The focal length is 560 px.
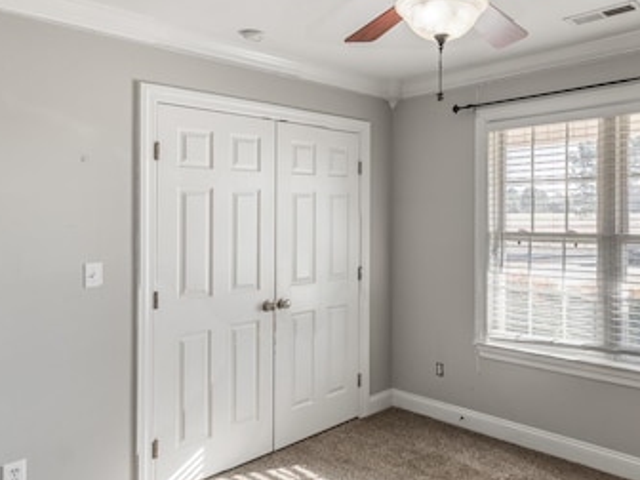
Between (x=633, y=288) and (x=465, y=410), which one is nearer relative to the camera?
(x=633, y=288)

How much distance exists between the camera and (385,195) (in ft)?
13.9

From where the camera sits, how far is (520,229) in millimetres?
3414

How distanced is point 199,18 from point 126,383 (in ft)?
6.11

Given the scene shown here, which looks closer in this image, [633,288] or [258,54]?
[633,288]

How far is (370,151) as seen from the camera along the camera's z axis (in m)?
4.12

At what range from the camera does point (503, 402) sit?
3509 mm

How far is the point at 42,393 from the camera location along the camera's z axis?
2812 millimetres

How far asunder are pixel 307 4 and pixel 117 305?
1726 millimetres

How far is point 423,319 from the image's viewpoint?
4055mm

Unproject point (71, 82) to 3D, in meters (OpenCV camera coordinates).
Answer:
(-1.11, -0.73, 2.87)

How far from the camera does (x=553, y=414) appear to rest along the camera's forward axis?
10.6 feet

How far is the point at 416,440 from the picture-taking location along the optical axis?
11.9 feet

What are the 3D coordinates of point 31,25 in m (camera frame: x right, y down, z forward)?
(-1.23, -0.94, 2.76)

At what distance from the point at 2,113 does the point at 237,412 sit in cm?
194

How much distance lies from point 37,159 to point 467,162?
2406 mm

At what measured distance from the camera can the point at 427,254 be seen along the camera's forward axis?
4.00 metres

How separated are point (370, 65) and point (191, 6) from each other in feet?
4.20

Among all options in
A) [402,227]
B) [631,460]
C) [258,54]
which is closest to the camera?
[631,460]

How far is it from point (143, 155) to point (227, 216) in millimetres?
569

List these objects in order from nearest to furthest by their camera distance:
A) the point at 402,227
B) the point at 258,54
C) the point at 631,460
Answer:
the point at 631,460
the point at 258,54
the point at 402,227

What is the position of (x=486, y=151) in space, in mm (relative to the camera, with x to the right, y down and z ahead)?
(1113, -589, 3578)

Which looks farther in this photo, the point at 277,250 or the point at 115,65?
the point at 277,250
